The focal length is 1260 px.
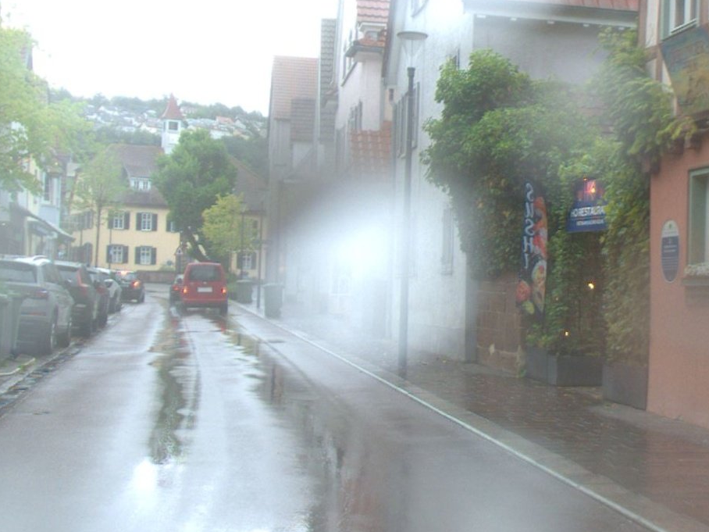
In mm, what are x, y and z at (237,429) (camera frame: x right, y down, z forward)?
(-1100, 1482, 12202)

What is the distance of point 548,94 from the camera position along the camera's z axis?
19.1 metres

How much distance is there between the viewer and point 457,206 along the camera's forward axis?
788 inches

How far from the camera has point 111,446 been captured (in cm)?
1093

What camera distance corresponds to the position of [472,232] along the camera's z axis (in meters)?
19.8

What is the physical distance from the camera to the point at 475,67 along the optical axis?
19.0 m

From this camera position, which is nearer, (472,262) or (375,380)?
(375,380)

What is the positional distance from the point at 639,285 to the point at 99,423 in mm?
6075

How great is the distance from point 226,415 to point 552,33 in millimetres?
10744

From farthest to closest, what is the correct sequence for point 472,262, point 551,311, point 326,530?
point 472,262
point 551,311
point 326,530

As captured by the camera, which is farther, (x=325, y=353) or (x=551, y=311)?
(x=325, y=353)

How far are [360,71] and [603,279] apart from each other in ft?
74.1

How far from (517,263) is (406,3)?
36.0ft

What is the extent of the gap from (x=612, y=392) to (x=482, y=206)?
4.89m

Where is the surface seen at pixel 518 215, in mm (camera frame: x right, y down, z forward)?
(2362, -703, 18121)

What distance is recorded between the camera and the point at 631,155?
1385cm

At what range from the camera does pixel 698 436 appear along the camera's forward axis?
11295mm

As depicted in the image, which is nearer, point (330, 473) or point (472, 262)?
point (330, 473)

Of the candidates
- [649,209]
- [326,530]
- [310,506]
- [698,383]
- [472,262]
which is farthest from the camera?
[472,262]

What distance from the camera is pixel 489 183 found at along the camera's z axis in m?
18.5

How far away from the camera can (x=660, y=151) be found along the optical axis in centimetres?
1345

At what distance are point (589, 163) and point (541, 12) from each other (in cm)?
591

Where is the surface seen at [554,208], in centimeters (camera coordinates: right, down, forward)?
(279, -76, 1742)
